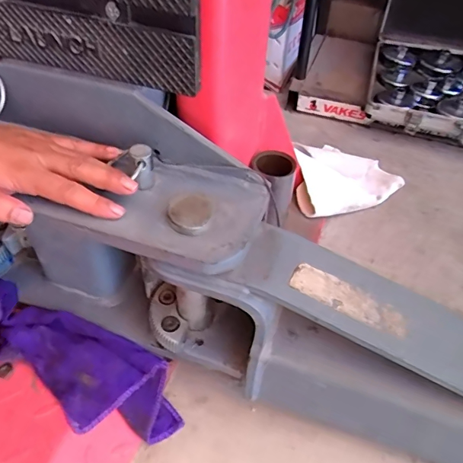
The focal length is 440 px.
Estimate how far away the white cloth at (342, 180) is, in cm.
78.4
